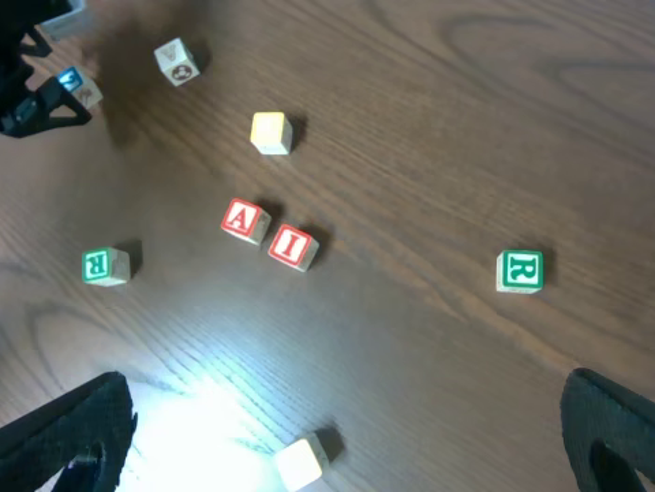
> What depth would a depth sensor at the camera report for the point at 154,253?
About 0.446 meters
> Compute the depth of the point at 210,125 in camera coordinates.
About 0.465 meters
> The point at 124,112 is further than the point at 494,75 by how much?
About 0.082 meters
